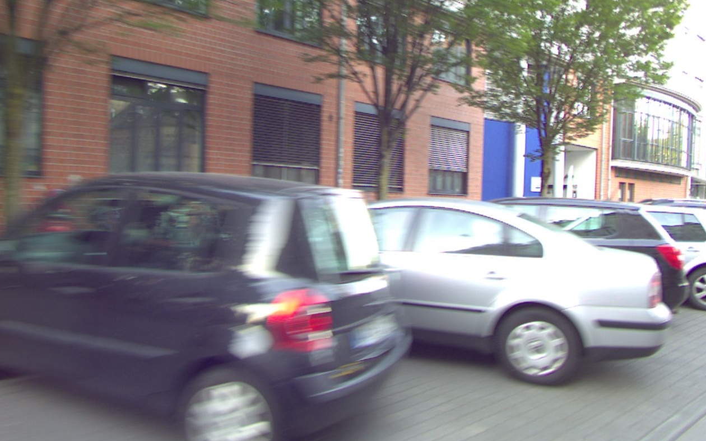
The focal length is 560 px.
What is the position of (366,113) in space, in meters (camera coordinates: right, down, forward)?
(0.38, -3.05, 16.58)

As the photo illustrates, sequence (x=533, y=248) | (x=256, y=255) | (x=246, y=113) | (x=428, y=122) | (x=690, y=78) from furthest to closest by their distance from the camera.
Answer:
1. (x=690, y=78)
2. (x=428, y=122)
3. (x=246, y=113)
4. (x=533, y=248)
5. (x=256, y=255)

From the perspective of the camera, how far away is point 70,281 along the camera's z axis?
3.29m

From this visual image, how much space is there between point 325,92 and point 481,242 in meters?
11.1

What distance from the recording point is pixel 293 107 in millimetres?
14686

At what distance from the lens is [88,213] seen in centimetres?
338

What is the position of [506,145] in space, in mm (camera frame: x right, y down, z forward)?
(6320, -3007, 23857)

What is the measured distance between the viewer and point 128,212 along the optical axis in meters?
3.30

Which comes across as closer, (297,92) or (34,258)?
(34,258)

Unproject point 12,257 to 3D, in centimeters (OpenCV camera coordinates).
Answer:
(-228, 24, 353)

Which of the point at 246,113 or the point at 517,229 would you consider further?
the point at 246,113

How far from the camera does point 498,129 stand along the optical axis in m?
23.5

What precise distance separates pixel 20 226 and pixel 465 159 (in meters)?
18.0

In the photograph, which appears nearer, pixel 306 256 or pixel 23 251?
pixel 306 256

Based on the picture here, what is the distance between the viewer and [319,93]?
49.7ft

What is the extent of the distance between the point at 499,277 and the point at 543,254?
40cm

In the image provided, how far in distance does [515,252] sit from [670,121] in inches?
1283

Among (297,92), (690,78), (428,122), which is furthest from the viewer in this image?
(690,78)

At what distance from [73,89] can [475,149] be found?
14.2 meters

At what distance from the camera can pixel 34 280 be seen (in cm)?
350

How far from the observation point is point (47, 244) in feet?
12.2

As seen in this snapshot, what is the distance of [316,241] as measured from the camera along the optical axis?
125 inches

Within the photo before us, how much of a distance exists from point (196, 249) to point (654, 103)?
3295cm
